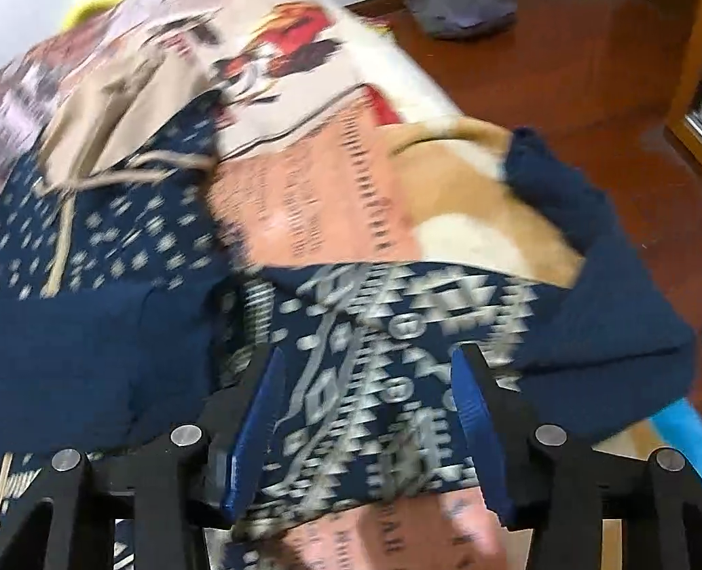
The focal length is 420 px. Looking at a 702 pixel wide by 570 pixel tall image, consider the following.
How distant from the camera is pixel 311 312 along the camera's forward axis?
0.767ft

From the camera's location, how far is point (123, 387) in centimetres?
20.9

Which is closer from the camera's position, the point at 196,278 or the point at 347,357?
the point at 347,357

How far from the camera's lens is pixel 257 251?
271 millimetres

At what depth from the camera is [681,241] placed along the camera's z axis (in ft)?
2.32

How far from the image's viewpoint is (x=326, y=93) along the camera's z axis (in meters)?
0.37

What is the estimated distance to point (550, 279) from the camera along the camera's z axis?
0.698ft

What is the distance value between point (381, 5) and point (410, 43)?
0.931ft

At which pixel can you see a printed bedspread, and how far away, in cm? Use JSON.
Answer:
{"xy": [322, 210], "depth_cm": 26.8}

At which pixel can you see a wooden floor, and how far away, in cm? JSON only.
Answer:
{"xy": [580, 62], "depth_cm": 102.5}

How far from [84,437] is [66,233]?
0.19m

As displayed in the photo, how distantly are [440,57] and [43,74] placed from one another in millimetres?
1106

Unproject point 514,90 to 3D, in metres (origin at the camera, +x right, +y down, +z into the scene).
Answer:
(0.461, -0.543, 1.021)

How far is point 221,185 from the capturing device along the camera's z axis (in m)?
0.31

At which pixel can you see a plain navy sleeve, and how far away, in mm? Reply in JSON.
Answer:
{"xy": [586, 272], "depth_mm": 197}

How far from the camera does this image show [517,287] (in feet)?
0.64

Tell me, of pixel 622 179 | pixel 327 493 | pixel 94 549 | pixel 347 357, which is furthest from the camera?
pixel 622 179

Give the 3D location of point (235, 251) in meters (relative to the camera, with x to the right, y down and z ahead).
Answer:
(-0.079, -0.022, 0.278)

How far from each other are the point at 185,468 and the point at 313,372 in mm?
150

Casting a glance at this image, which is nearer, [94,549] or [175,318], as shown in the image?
[94,549]
